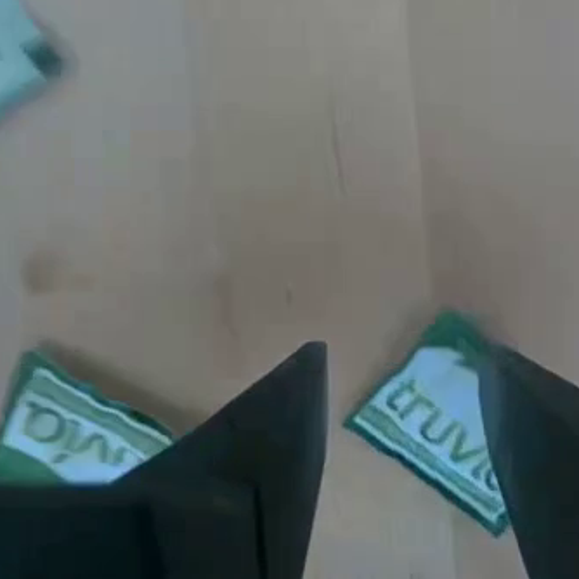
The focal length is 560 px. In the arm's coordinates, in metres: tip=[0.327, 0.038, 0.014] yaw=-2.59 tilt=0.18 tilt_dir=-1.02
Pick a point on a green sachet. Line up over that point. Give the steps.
Green sachet: at (418, 416)
Where the gripper would land: (394, 331)
Error right in the image ≈ 0.007 m
Error up in the image ≈ -0.022 m
Image right, in the arm's axes = (cos(yaw), sin(yaw)) = (cos(-2.59), sin(-2.59)) = (-0.852, -0.524)
Image up, in the arm's axes = (-sin(yaw), cos(yaw)) = (0.524, -0.852)
Move = error right × image right + error up × image up = 0.007 × (-0.852, -0.524) + (-0.022) × (0.524, -0.852) = (-0.017, 0.015) m
Target = tip + move = (0.327, 0.038) + (-0.017, 0.015) = (0.310, 0.053) m
Length of the move = √((-0.017)² + 0.015²) = 0.023 m
Lined up already (within 0.02 m)? 0.023 ≥ 0.02, so no
